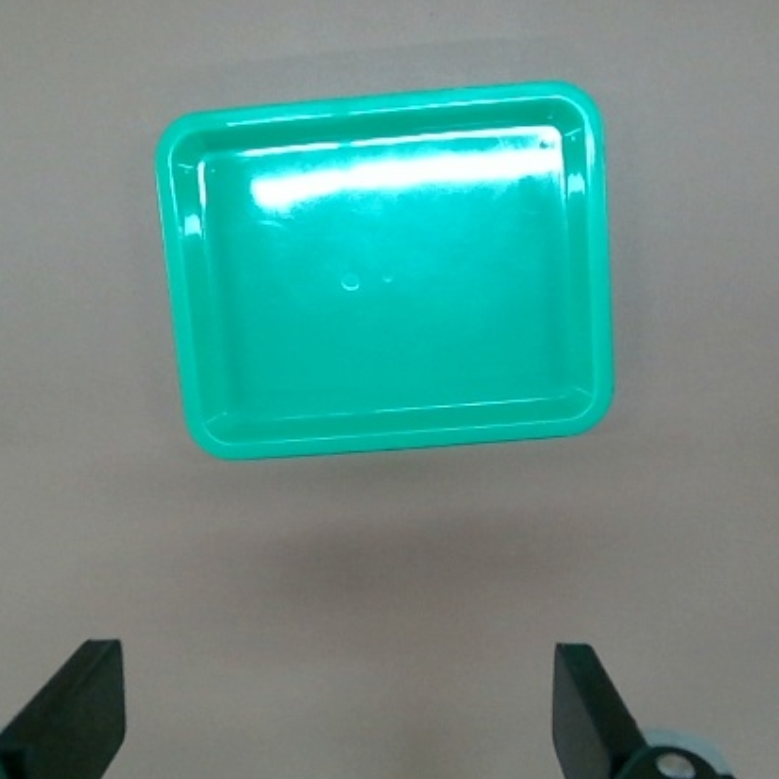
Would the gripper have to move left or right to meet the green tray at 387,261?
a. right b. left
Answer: a
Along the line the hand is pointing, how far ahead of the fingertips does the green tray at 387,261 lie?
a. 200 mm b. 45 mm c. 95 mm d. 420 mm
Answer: d
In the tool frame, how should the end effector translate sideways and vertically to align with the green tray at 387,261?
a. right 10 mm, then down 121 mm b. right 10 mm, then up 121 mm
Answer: b
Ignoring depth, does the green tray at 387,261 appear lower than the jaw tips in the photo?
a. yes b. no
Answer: b
